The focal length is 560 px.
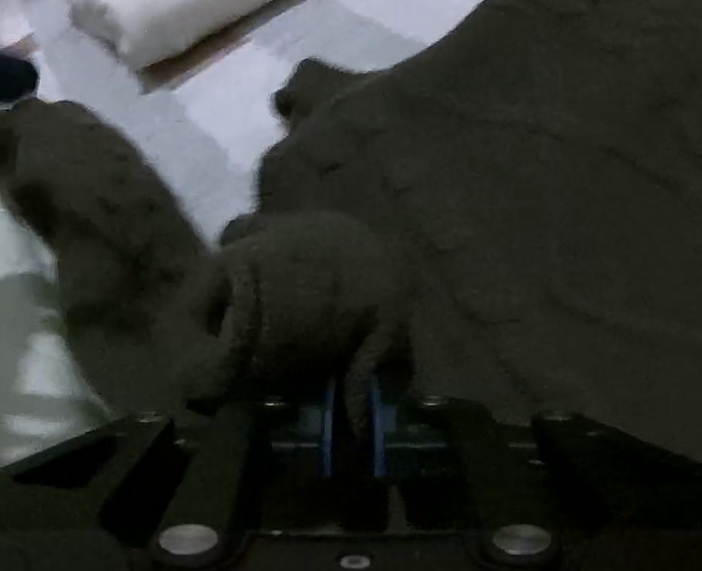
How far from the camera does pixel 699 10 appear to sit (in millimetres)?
232

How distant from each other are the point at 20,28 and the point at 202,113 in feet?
1.223

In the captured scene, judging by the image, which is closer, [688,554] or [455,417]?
[688,554]

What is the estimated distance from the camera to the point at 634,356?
0.569 ft

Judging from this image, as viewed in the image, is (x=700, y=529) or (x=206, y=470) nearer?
(x=700, y=529)

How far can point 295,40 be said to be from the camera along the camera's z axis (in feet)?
1.086

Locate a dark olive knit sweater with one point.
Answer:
[622,177]

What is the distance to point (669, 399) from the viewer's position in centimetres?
16.4

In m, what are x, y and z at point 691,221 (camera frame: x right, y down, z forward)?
(0.134, -0.023, 0.192)

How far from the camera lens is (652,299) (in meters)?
0.181

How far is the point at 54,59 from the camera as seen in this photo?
40.0 cm

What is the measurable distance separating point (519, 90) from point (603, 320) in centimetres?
10.8

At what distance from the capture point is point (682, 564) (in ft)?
0.160

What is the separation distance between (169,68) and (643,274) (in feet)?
1.021

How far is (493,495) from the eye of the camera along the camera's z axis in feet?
0.222

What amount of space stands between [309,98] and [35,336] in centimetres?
18.1

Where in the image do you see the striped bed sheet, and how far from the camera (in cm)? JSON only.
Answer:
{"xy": [236, 87], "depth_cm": 31.6}

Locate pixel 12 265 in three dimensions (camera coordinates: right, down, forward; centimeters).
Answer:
(-18.7, -0.8, 27.2)

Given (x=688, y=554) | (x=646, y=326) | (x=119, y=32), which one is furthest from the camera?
(x=119, y=32)
